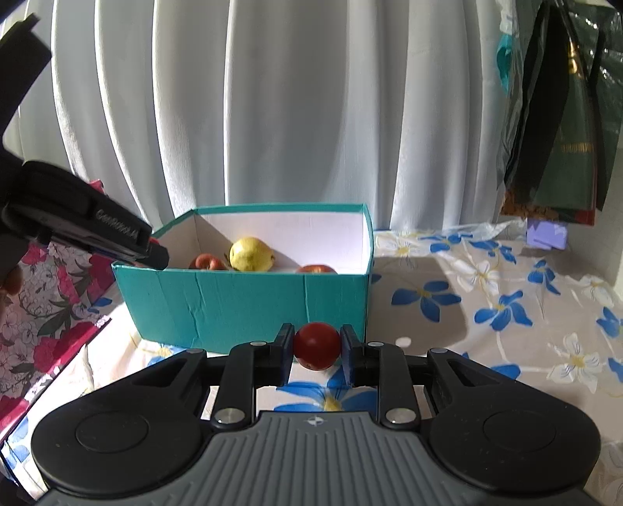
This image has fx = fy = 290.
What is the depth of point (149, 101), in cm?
48.2
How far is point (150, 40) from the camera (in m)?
0.401
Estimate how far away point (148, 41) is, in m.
0.400
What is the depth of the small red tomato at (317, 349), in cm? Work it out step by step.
Actual size: about 2.3 cm
Edges: (317, 322), (317, 370)
Size in pixels = 370 - 322 = 48 px
Depth = focal length * actual size / size in pixels = 290 * 2.3 / 48 = 13.9 cm
